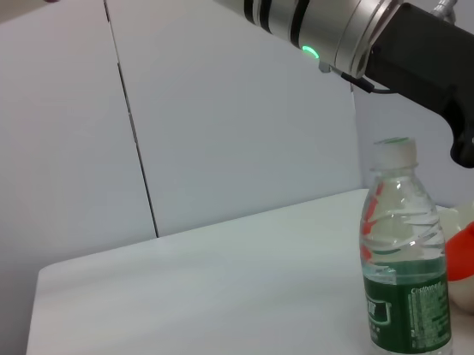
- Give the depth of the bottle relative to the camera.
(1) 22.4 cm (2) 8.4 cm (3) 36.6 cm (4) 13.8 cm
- (3) 36.6 cm
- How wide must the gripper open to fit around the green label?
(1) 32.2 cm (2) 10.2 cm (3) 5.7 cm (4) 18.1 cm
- (3) 5.7 cm
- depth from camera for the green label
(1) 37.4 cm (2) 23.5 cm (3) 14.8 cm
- (1) 37.4 cm
